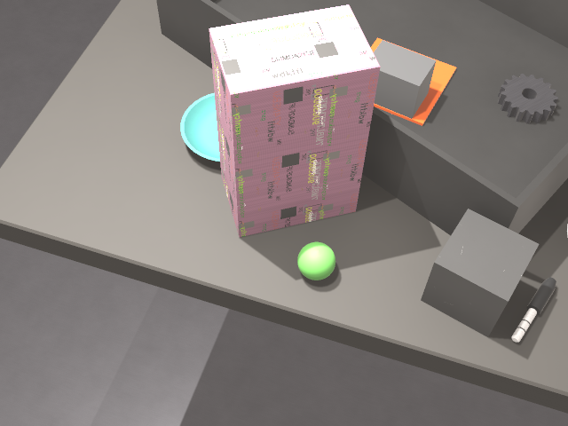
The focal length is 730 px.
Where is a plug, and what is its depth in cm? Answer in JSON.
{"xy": [535, 307], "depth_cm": 52.9}
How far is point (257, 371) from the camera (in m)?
1.476
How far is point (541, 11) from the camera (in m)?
0.695
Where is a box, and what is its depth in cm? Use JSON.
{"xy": [293, 115], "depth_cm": 47.2}
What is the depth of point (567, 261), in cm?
56.4
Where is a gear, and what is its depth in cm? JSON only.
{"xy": [527, 98], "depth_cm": 64.3}
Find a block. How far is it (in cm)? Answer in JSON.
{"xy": [477, 272], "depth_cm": 49.3}
